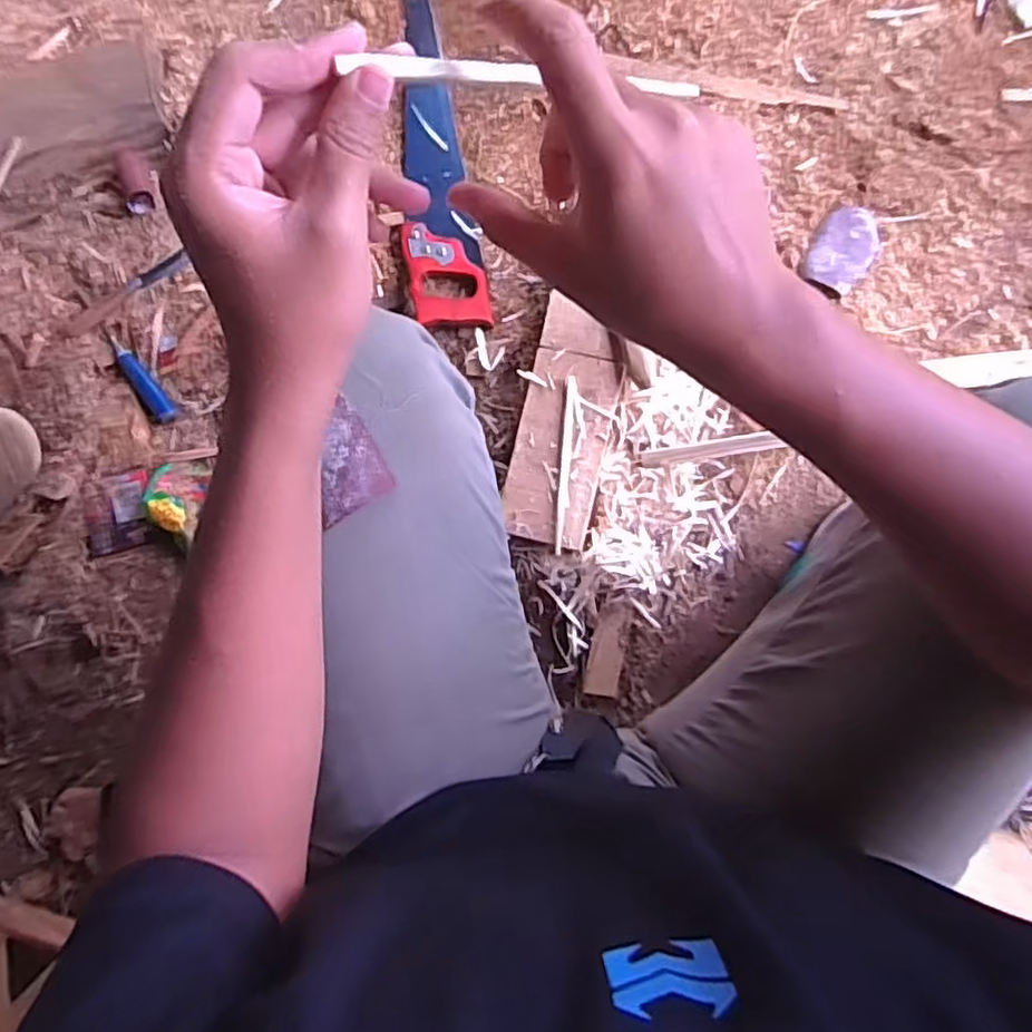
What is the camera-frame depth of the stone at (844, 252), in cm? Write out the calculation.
Edge pixels: (867, 209), (819, 288)
Real size parallel to the image plane ≈ 10.4 cm
Apparent size = sqrt((867 - 819)^2 + (288 - 209)^2) = 92 px
Focal length ≈ 740 px
Depth = focal length * real size / apparent size = 740 * 10.4 / 92 = 83.7 cm
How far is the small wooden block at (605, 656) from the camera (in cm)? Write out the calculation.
Edge pixels: (612, 614), (598, 698)
Real size parallel to the image plane ≈ 9.3 cm
Apparent size = sqrt((612 - 598)^2 + (698 - 614)^2) = 85 px
Depth = focal length * real size / apparent size = 740 * 9.3 / 85 = 81.0 cm
